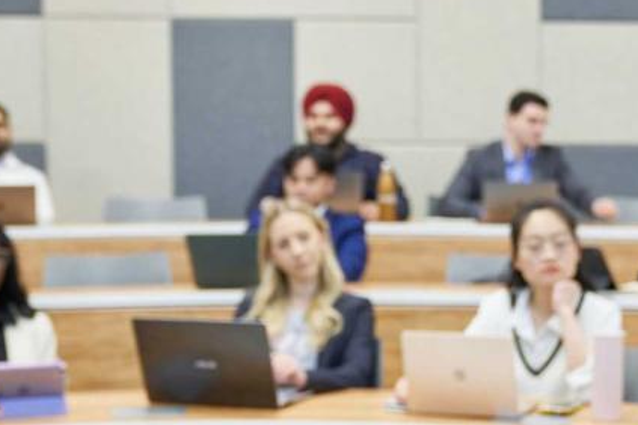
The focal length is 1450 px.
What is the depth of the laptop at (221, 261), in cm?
497.3
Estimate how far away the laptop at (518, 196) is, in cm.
593.0
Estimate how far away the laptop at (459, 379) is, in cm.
320.5
